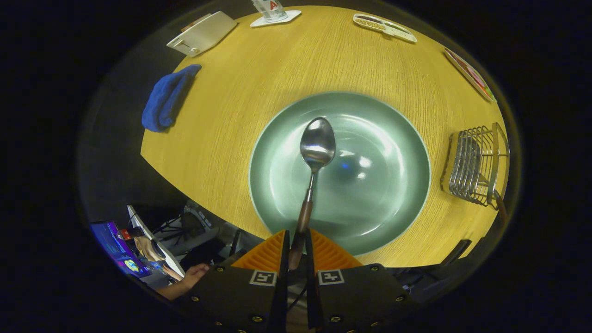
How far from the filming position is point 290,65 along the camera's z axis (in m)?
0.183

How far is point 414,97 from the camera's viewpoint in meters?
0.142

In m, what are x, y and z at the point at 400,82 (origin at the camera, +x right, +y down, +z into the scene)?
(0.148, -0.152, 0.144)

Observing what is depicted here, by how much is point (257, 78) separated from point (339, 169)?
20.9 cm

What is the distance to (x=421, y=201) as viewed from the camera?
130 millimetres

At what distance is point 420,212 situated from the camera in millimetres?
127

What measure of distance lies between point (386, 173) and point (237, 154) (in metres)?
0.204

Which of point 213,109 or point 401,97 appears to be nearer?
point 401,97

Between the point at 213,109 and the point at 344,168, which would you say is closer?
the point at 344,168

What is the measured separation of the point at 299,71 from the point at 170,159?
0.332 metres

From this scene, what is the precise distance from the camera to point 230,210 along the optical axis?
220 millimetres

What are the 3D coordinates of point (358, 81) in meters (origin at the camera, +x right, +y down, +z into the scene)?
(0.082, -0.145, 0.163)

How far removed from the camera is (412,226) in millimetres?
160

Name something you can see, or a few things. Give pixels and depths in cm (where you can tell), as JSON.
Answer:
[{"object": "spoon", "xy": [317, 152], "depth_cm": 16.7}, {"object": "wire cutlery holder", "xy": [478, 166]}, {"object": "counter", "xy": [259, 78], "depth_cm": 19.6}, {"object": "green plate", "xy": [397, 138], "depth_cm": 14.8}]

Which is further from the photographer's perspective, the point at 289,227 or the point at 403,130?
the point at 289,227

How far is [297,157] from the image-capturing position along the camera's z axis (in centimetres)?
18.0

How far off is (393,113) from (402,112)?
0.139ft

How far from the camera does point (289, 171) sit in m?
0.183
